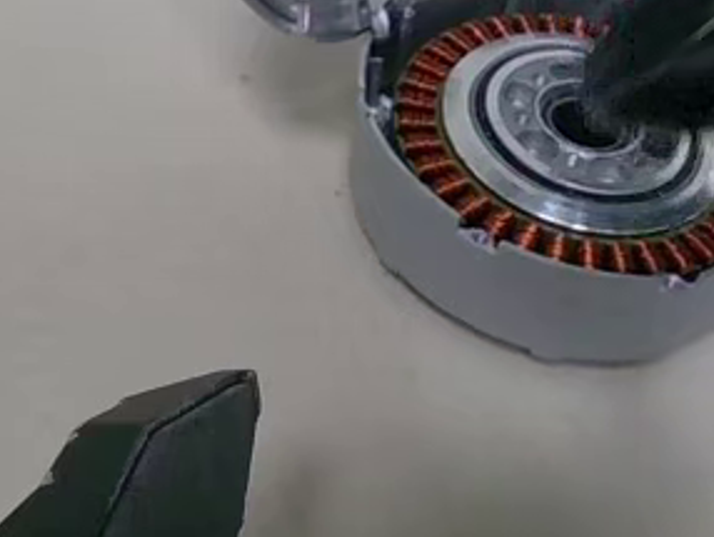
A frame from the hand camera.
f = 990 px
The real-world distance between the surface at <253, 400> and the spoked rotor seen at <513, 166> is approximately 3.4 inches.
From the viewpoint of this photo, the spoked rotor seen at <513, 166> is 6.9 inches away.
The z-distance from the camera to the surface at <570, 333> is 6.7 inches.
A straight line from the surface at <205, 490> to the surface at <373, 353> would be 3.3 inches long.
